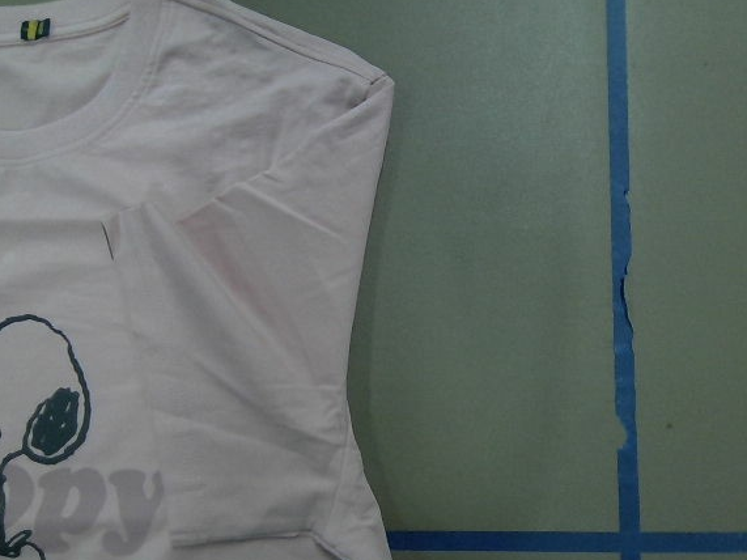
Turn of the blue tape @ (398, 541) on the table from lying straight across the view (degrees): 0 deg
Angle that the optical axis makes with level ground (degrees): 80 deg
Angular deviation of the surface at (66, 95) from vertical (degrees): 89 deg
